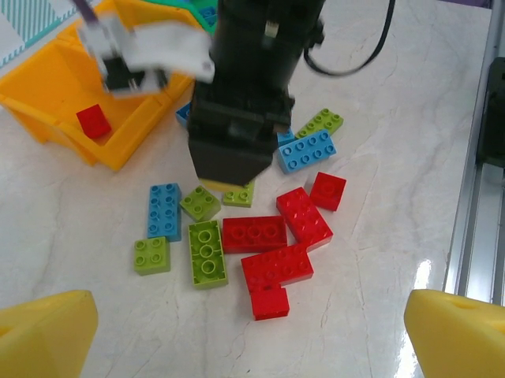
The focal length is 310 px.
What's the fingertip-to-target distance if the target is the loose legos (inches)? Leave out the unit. 8.7
